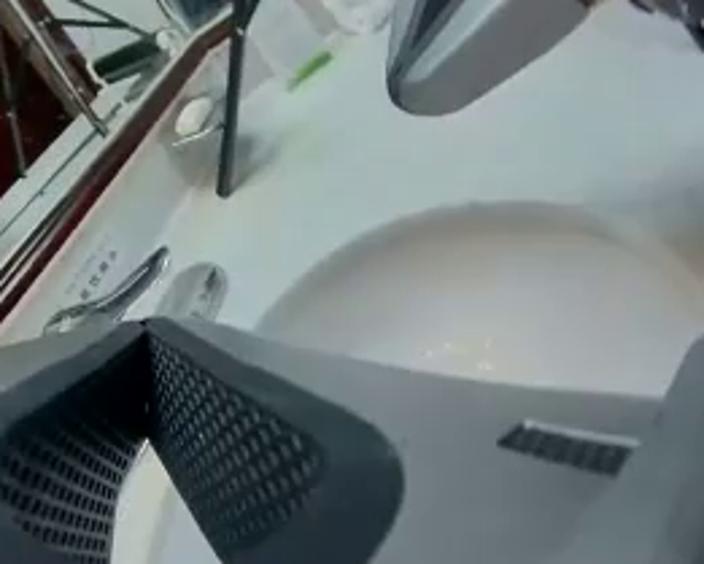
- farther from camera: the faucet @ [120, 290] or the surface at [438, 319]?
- The faucet @ [120, 290]
